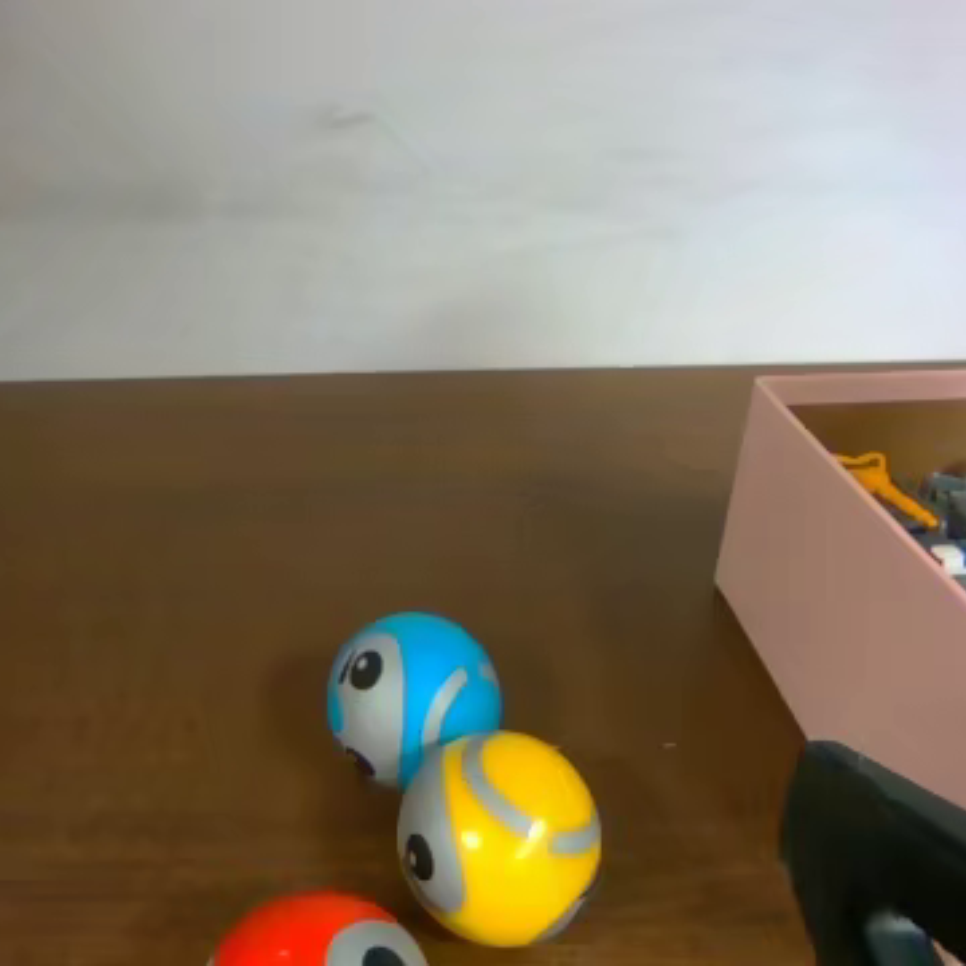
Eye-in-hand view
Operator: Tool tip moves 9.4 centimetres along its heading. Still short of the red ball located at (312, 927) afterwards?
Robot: No
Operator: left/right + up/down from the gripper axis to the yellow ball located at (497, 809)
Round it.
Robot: 3 centimetres right and 11 centimetres down
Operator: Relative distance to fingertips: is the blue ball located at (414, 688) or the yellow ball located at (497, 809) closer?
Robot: The yellow ball
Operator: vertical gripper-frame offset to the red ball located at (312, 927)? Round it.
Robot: 11 centimetres down
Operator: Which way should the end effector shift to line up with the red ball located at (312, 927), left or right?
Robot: Left
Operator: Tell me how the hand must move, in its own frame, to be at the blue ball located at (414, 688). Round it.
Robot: 1 centimetre right, 11 centimetres down and 15 centimetres forward
